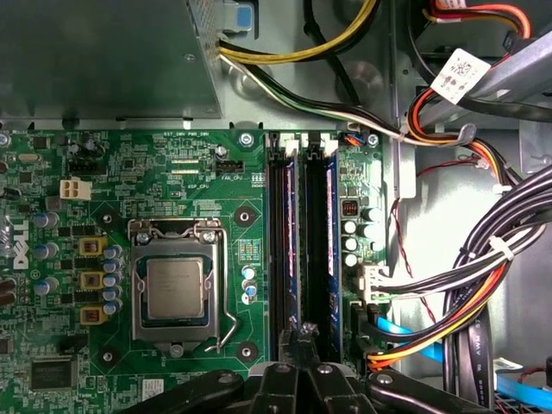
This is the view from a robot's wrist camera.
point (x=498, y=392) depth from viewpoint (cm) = 17
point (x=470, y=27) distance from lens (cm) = 18
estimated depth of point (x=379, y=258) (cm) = 19
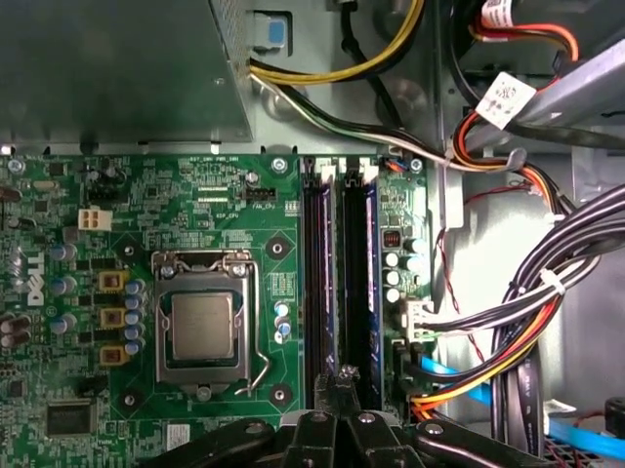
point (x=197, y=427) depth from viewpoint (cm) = 19
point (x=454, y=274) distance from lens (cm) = 22
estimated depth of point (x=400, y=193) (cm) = 21
